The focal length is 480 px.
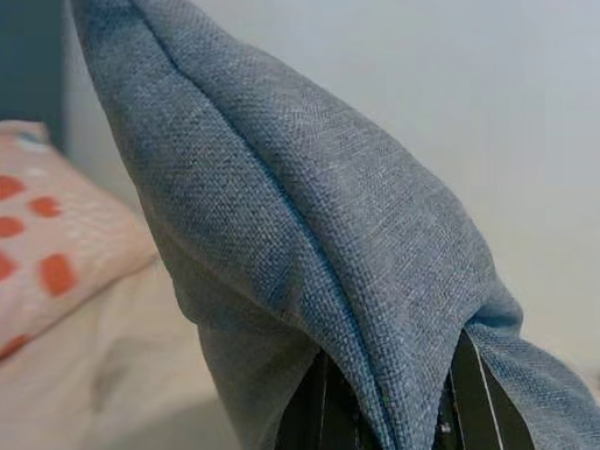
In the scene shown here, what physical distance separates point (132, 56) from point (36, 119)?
3.240 ft

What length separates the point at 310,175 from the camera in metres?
0.08

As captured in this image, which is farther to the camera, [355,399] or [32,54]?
[32,54]

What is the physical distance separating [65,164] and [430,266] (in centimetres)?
91.1

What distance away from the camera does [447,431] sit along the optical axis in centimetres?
6.6

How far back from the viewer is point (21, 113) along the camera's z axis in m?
0.92

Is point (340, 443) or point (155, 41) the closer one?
point (340, 443)

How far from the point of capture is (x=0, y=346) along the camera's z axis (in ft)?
2.00

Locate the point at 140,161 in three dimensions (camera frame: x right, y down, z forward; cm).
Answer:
(-3.2, -1.3, 9.7)

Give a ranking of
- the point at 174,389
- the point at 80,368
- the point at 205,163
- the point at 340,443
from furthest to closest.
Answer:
the point at 80,368
the point at 174,389
the point at 205,163
the point at 340,443

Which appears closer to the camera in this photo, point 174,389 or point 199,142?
point 199,142

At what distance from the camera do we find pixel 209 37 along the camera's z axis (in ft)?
0.33

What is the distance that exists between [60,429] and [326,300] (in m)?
0.61

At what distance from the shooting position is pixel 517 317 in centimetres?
12.0

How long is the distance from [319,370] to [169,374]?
459 mm

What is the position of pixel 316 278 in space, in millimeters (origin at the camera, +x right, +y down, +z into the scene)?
(3, 8, 74)

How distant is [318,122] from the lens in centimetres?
9.1

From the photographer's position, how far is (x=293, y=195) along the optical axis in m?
0.08

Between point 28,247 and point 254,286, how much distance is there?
0.70 meters

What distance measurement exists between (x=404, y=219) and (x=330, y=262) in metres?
0.02

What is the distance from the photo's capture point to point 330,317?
0.07 meters

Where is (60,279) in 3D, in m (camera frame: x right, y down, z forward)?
(-0.345, 0.079, 0.698)

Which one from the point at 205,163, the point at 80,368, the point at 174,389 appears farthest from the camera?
the point at 80,368
